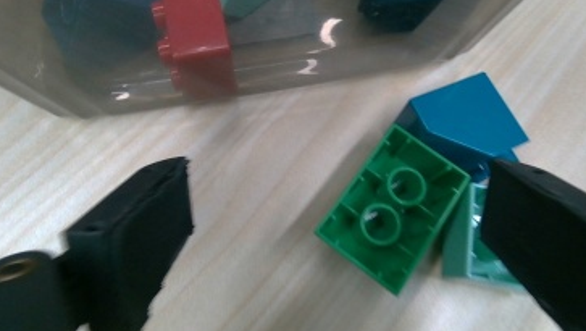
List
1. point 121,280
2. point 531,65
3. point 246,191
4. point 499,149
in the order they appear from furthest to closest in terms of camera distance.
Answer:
1. point 531,65
2. point 246,191
3. point 499,149
4. point 121,280

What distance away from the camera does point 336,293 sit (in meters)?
0.126

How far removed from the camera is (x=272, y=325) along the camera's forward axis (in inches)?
4.82

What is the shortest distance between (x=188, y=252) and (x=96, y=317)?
66 millimetres

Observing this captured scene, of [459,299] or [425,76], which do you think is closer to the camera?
[459,299]

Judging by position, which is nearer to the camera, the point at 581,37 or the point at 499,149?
the point at 499,149

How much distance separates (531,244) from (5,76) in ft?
0.497

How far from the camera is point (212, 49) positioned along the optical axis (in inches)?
4.52

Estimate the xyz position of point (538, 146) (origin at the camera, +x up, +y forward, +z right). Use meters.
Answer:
(0.008, 0.147, 0.107)

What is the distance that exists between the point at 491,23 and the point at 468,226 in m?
0.079

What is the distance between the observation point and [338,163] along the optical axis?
142 millimetres

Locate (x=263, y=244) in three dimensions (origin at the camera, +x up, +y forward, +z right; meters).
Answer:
(-0.029, 0.131, -0.011)

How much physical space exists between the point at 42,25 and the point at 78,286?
0.072 meters

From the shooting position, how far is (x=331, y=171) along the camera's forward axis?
0.461ft

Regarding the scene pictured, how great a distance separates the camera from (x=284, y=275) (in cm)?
12.8

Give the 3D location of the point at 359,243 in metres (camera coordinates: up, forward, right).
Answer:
(-0.025, 0.114, 0.022)

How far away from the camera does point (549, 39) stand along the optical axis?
165mm

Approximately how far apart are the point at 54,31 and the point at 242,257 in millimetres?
91

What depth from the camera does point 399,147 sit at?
12.3cm

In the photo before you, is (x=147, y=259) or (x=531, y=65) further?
(x=531, y=65)

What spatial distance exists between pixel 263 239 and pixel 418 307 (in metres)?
0.061

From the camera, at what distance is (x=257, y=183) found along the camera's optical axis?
0.138 meters

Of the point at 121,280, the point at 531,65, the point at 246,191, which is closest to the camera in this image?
the point at 121,280
